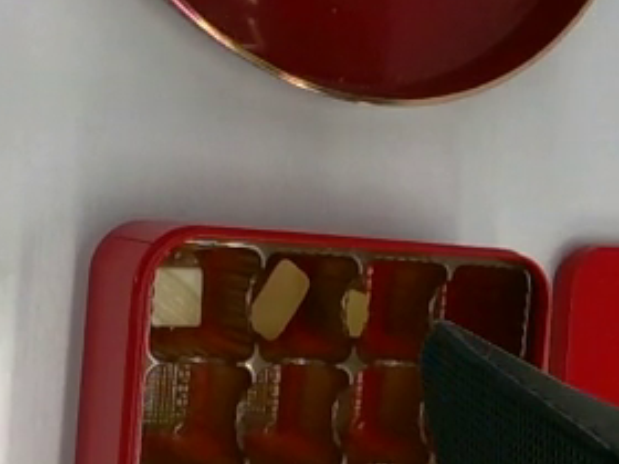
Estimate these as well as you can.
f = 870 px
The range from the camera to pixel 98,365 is twelve inches.
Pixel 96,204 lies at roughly thirteen inches from the camera.
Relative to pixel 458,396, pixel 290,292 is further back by nine inches.
